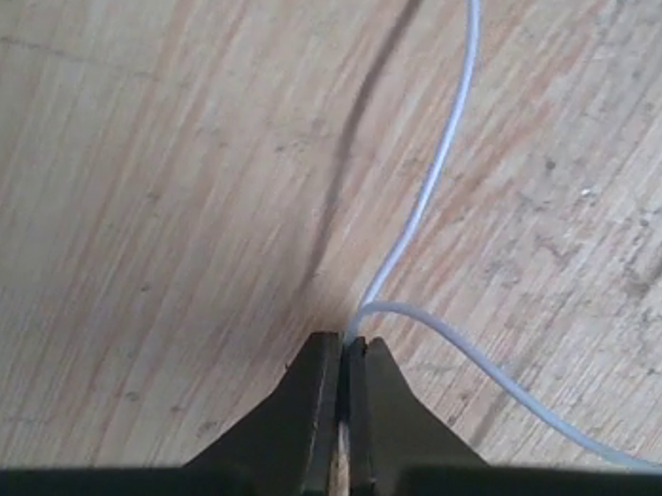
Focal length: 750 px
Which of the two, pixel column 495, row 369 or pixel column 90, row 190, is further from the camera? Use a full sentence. Seen from the camera, of pixel column 495, row 369 and pixel column 90, row 190 the further one is pixel column 495, row 369.
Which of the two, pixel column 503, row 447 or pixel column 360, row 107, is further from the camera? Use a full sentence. Seen from the camera, of pixel column 503, row 447 and pixel column 360, row 107 the further one is pixel column 503, row 447.
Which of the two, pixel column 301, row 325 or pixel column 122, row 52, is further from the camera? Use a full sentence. Seen from the camera, of pixel column 301, row 325 and pixel column 122, row 52 the further one is pixel column 301, row 325.
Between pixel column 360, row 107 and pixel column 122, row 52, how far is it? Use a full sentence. distance from pixel column 122, row 52 to pixel column 360, row 107 is roughly 1.7 in
